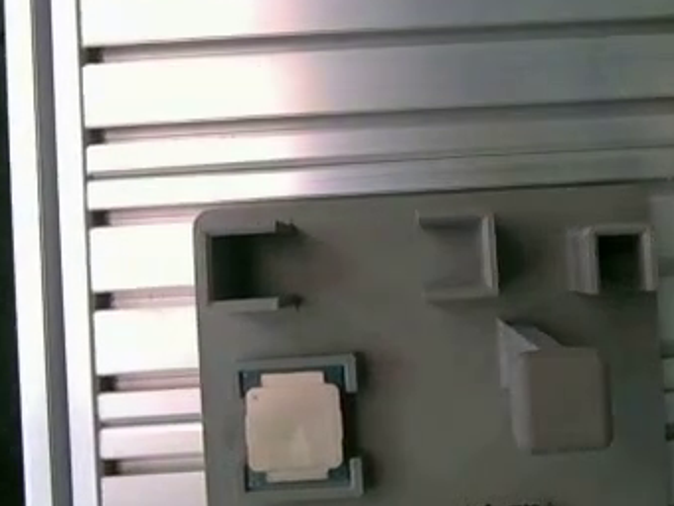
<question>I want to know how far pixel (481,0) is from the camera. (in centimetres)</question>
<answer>37.5</answer>
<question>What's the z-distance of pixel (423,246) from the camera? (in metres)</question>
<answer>0.371</answer>
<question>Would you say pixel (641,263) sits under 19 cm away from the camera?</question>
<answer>no</answer>
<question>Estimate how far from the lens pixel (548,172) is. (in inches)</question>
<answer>14.6</answer>
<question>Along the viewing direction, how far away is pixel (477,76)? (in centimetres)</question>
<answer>37.5</answer>
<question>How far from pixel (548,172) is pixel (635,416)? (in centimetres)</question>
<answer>12.3</answer>
